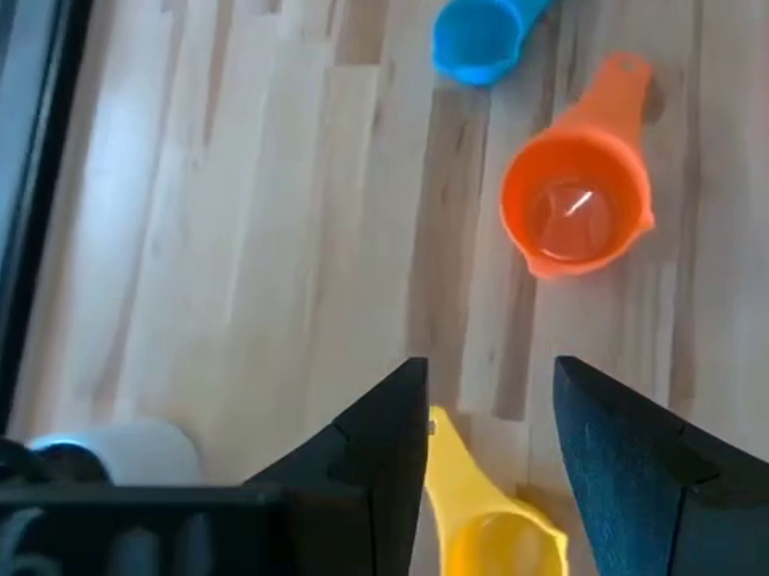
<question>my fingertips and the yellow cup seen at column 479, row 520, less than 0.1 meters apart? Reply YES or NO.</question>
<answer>NO</answer>
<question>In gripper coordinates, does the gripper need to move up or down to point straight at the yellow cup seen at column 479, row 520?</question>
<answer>down</answer>
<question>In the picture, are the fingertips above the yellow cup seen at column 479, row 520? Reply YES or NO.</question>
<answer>YES</answer>
